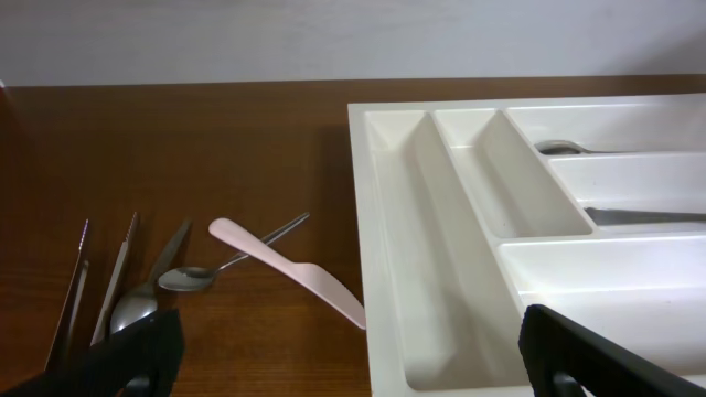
[request] Which vertical rule-of-thirds line is the metal spoon at pixel (184, 279) farther from: right or left?
[reply] right
[request] Which half of the photo would a careless crop have to discard to lose the metal spoon at pixel (184, 279), left or right?
[reply] left
